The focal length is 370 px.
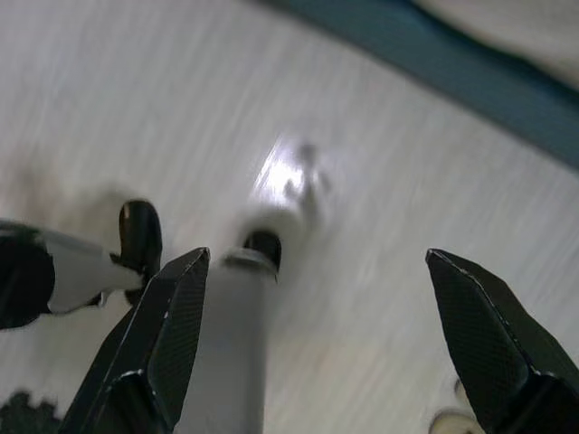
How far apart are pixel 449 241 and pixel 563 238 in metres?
0.20

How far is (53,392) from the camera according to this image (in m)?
0.68

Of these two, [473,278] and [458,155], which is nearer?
[473,278]

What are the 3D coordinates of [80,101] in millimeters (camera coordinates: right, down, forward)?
(-375, -195, 653)

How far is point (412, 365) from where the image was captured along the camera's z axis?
662 millimetres

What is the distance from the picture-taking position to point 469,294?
8.7 cm

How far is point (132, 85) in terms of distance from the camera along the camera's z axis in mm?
645

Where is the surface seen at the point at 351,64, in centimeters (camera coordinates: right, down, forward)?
(10.6, -25.0, 62.7)

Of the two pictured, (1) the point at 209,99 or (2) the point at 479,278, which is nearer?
(2) the point at 479,278

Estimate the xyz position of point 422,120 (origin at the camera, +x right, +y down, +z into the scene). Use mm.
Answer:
(230, -156, 632)

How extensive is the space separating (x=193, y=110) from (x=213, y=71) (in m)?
0.08

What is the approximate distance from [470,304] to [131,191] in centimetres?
65.8

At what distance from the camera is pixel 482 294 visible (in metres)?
0.08

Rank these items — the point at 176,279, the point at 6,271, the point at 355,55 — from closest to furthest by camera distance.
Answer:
the point at 176,279, the point at 6,271, the point at 355,55

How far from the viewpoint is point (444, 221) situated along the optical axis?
0.63 m

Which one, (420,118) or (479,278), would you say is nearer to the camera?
(479,278)

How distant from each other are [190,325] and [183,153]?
602 millimetres

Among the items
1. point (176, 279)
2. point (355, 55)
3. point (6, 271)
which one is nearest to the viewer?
point (176, 279)

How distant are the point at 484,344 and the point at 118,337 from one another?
0.252 ft

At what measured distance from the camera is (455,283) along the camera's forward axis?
0.310 feet

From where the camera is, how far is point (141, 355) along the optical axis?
0.07m

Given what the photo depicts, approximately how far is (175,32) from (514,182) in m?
0.64

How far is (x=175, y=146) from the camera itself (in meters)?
0.65
